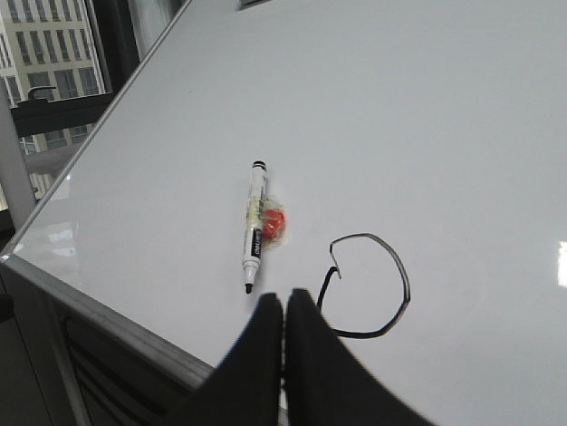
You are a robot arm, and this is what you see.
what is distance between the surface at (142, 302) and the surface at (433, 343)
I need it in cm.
approx. 28 cm
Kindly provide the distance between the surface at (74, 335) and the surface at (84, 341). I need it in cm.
approx. 4 cm
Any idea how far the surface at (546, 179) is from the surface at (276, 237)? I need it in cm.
approx. 21 cm
